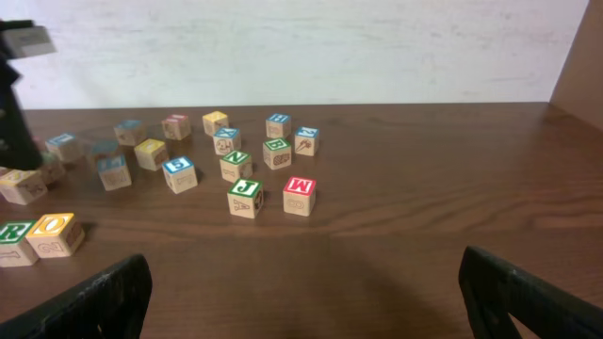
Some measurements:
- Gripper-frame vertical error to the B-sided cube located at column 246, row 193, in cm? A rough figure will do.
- 9 centimeters down
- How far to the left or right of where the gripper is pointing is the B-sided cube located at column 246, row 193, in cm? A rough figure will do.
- 6 centimeters left
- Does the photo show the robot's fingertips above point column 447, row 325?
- yes
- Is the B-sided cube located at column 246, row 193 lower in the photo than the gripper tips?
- no
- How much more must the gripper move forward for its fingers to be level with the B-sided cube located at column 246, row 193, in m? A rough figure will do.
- 0.21 meters
